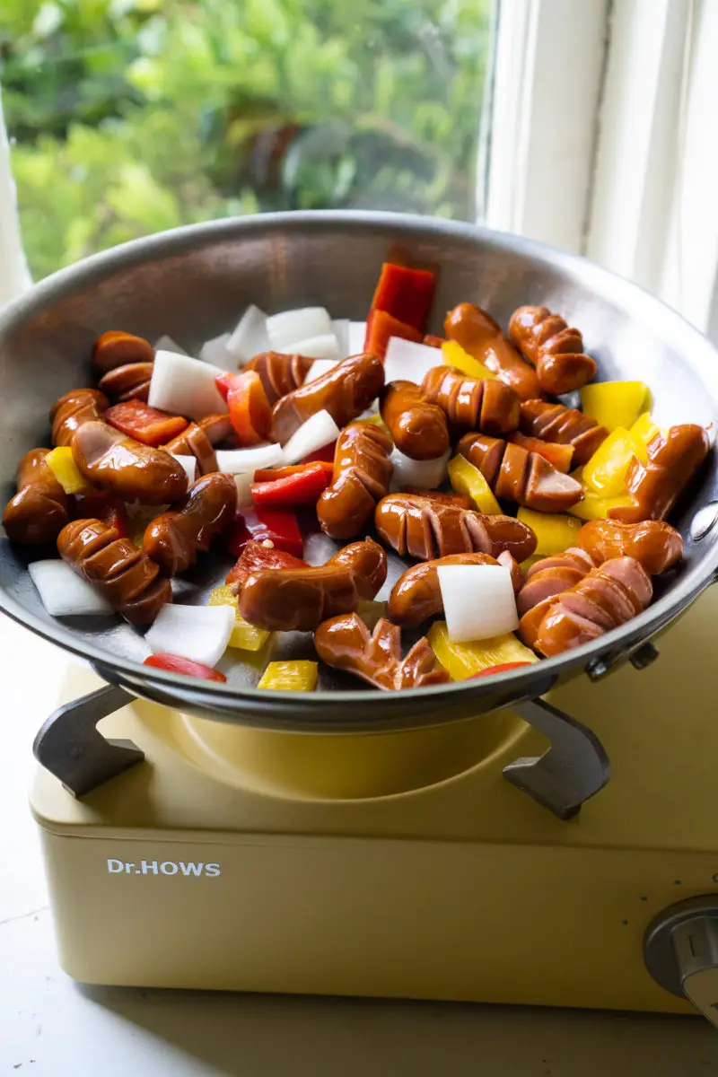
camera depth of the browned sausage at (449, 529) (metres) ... 0.601
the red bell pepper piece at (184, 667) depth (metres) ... 0.562
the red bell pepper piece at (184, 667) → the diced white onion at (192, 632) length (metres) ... 0.023
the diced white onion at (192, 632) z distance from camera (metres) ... 0.582
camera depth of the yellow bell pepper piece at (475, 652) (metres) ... 0.579
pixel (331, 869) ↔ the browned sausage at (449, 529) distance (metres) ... 0.126
